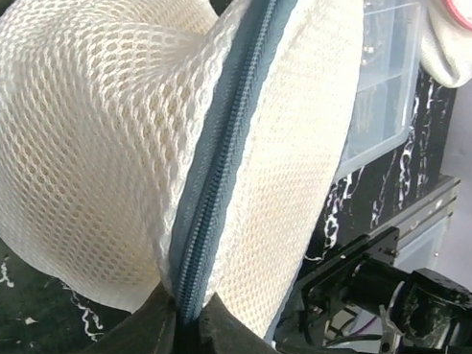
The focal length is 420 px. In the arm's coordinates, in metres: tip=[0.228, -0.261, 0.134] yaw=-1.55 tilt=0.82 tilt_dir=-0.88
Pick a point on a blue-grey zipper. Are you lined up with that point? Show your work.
Blue-grey zipper: at (235, 96)
Where the gripper would land if it went straight down: (51, 199)
Error right in the picture ≈ -0.005 m (measured in the arm's xy plane; from this camera angle, the point appears right of the landing spot)
Error up in the picture ≈ 0.066 m
Picture right, in the arm's axes = (cos(yaw), sin(yaw)) = (cos(-1.55), sin(-1.55)) = (0.021, -1.000)
Picture up, in the arm's axes = (-sin(yaw), cos(yaw)) = (1.000, 0.021)
Move = error right × picture right + error up × picture up = -0.005 × (0.021, -1.000) + 0.066 × (1.000, 0.021) = (0.066, 0.006) m
Target = tip + move = (0.228, -0.261) + (0.066, 0.006) = (0.294, -0.255) m
Distance to move = √(0.066² + 0.006²) = 0.066 m
Lined up (within 0.02 m)? 0.066 ≥ 0.02, so no
